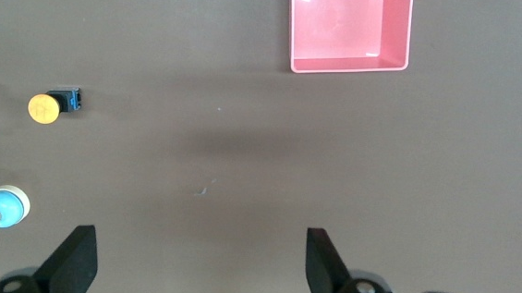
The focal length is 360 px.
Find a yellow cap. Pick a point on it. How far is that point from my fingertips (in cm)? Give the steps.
Where the fingertips would meet: at (205, 237), depth ≈ 16.4 cm
Yellow cap: at (44, 107), depth ≈ 45.5 cm
Forward = object depth − fingertip depth = 45.5 − 16.4 = 29.1 cm
Right of the fingertips ≈ -22.5 cm
Down from the fingertips ≈ -5.9 cm
Total distance = √(forward² + right² + down²) = √(29.1² + (-22.5)² + (-5.9)²) = 37.3 cm
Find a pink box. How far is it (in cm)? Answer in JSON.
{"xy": [350, 24], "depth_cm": 49.8}
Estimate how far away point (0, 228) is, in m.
0.586
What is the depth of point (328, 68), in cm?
45.8
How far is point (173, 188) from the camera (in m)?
0.562
